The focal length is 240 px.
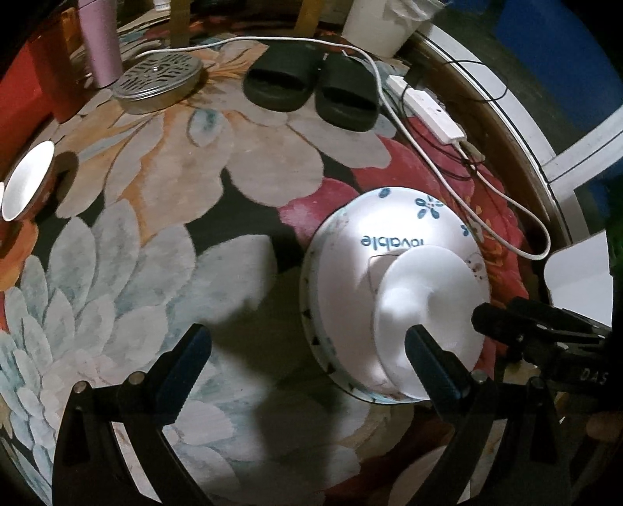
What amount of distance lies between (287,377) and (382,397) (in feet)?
0.267

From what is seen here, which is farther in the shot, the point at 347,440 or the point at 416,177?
the point at 416,177

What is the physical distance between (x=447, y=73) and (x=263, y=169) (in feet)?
1.911

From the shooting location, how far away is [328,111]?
274 mm

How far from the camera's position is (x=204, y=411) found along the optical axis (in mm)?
157

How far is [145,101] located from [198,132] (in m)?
0.099

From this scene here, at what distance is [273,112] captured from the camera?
0.889 ft

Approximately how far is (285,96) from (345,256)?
22.5 cm

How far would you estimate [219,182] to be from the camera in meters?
0.222

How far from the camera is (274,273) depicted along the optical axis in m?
0.211

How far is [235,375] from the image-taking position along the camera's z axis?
6.90 inches

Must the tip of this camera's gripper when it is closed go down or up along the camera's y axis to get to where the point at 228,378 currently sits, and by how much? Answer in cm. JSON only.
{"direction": "down", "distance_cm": 6.4}

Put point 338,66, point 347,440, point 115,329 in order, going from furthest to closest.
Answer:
point 338,66
point 347,440
point 115,329

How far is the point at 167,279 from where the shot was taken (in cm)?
18.2

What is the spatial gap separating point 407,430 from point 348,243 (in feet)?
0.646

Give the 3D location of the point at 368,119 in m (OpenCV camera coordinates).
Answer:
(0.080, -0.194, 0.287)

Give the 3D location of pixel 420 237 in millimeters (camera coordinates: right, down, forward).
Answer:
(110, -22, 224)

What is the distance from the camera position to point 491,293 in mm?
279

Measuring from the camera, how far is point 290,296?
20.9 cm

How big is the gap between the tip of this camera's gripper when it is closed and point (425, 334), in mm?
62

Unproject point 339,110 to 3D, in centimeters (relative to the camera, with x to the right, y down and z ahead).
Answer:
(3.7, -19.4, 26.9)

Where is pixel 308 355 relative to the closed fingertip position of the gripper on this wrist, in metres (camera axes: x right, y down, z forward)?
(-0.002, 0.049, 0.066)

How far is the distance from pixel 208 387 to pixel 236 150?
0.240 m

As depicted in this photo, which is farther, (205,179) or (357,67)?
(357,67)

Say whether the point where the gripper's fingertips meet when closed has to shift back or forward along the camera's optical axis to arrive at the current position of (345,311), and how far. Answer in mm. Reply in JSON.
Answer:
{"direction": "forward", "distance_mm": 48}

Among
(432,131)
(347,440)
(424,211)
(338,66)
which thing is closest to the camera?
(347,440)

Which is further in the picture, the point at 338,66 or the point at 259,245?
the point at 338,66
